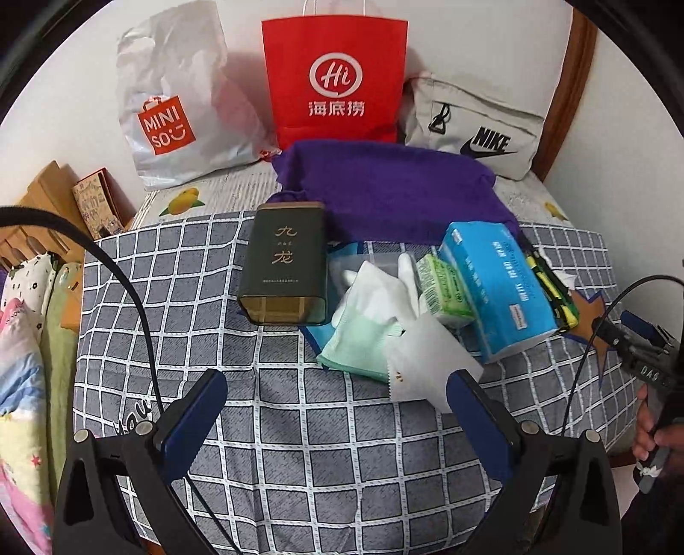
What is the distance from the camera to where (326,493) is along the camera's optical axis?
17.7 cm

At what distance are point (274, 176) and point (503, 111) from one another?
0.47 meters

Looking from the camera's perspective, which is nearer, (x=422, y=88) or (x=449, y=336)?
(x=449, y=336)

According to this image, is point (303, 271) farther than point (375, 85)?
No

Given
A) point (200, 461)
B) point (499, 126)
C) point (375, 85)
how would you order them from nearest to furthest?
point (200, 461)
point (375, 85)
point (499, 126)

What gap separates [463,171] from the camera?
399mm

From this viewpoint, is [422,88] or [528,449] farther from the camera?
[422,88]

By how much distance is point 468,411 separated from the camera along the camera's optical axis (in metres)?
0.08

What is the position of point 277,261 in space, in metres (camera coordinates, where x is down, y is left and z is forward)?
(-0.031, 0.053, 0.229)

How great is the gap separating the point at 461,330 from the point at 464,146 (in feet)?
1.17

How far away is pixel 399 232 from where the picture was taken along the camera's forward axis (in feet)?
1.02

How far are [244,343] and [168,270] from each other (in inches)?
6.11

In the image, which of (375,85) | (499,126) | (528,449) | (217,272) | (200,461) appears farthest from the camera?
(499,126)

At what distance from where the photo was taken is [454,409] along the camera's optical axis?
9.5cm

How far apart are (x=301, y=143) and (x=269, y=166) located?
70mm

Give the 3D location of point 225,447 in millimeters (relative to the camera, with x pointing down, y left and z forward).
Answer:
(135, 99, 191)

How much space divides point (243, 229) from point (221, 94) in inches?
8.93

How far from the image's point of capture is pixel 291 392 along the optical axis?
22.6cm

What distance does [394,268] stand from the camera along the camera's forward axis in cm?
30.3

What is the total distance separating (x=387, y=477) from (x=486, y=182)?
1.471 feet

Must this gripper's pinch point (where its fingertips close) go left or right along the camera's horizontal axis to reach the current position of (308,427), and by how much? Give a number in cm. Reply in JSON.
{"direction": "left", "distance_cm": 2.6}

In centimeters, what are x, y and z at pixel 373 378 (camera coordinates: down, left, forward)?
(7.5, -3.3, 23.3)

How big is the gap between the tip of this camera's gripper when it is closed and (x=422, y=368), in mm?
105

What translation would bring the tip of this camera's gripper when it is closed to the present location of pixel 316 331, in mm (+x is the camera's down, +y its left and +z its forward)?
(0, 21, 134)

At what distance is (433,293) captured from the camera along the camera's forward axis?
0.804 ft

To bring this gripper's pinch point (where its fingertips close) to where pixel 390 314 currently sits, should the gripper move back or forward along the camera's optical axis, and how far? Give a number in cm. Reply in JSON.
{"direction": "forward", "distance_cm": 10.5}

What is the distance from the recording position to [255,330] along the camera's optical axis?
26.2 centimetres
